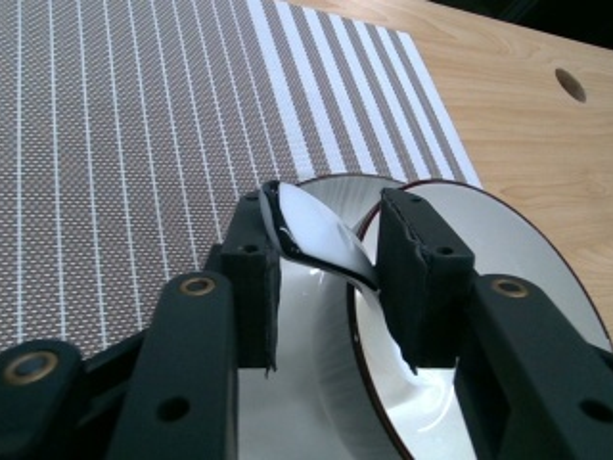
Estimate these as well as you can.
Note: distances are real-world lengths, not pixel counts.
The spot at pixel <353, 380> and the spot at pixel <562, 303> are eleven centimetres apart.
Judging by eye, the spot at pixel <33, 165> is sixteen centimetres from the camera.
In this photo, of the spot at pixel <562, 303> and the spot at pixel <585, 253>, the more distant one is the spot at pixel <585, 253>.
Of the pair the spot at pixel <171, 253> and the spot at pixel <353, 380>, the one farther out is the spot at pixel <171, 253>.
